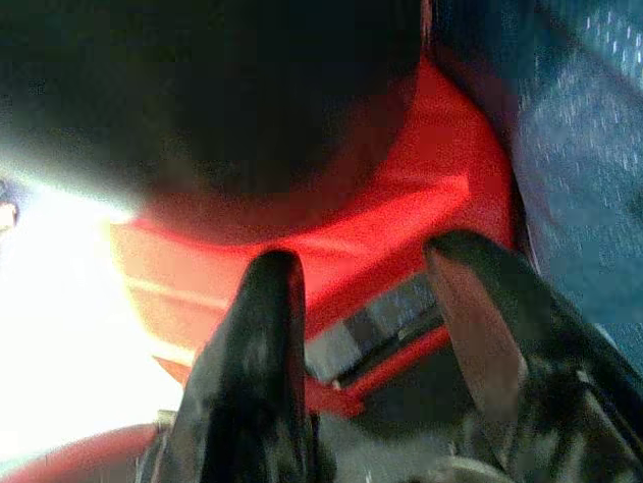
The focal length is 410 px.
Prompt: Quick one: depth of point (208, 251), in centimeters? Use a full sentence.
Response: Point (208, 251) has a depth from the camera of 28.5 cm.

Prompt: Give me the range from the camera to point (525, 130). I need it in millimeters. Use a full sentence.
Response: Point (525, 130) is at a depth of 234 mm.

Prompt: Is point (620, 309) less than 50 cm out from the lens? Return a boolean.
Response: True

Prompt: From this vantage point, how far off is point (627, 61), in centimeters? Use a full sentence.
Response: The distance between the lens and point (627, 61) is 14.7 cm.

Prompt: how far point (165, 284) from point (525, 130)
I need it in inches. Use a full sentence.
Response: The actual distance between point (165, 284) and point (525, 130) is close to 10.0 in.

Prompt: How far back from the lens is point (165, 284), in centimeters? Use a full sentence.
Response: Along the camera's viewing axis, point (165, 284) is 29.3 cm out.

